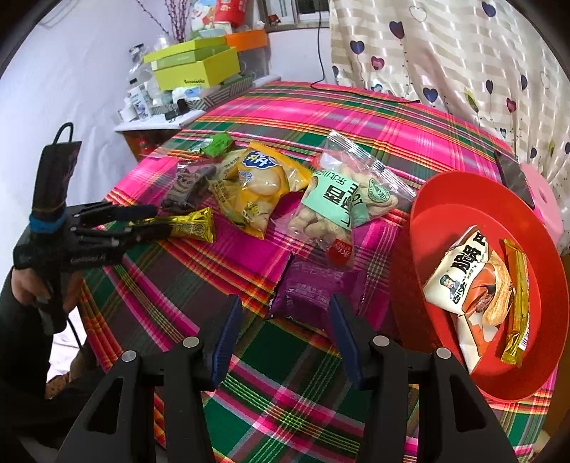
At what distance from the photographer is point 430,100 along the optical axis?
0.437 meters

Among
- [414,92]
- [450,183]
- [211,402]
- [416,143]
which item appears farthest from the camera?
[414,92]

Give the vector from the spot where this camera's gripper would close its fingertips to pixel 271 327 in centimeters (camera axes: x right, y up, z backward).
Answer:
(-1.1, -2.9, -3.0)

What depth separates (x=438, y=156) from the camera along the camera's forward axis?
0.875ft

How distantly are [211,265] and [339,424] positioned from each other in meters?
0.173

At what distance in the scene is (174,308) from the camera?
17.6 centimetres

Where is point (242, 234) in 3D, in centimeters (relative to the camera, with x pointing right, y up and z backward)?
(-4.2, 0.8, -21.6)

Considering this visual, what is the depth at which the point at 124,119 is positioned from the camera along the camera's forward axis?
713mm

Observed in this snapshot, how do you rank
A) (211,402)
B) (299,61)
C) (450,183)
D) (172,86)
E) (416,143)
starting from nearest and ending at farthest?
(211,402) → (450,183) → (416,143) → (172,86) → (299,61)

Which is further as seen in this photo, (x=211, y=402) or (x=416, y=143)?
(x=416, y=143)

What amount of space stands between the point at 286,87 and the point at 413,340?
673 mm

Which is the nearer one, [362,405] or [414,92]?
[362,405]

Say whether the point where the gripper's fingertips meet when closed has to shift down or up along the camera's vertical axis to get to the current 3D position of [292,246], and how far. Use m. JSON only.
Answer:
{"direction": "up", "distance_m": 0.032}

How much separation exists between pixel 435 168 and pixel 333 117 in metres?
0.210

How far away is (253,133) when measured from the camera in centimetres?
34.7

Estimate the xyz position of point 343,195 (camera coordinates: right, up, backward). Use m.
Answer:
(0.040, 0.032, -0.144)

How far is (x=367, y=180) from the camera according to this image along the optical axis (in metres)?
0.154

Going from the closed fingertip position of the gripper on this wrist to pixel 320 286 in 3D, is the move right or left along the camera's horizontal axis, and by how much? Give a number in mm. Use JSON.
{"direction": "right", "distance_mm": 22}

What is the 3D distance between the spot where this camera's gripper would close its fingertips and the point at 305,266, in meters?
0.035

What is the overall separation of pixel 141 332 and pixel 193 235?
0.113 m

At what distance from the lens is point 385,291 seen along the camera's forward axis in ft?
0.537

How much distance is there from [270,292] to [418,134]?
14.65 inches

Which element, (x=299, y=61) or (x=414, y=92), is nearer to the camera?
(x=414, y=92)

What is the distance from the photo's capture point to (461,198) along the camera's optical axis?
0.606ft

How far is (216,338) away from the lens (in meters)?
0.077

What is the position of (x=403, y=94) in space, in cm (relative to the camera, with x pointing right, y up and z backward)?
(37.3, 46.4, -49.7)

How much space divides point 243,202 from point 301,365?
0.459ft
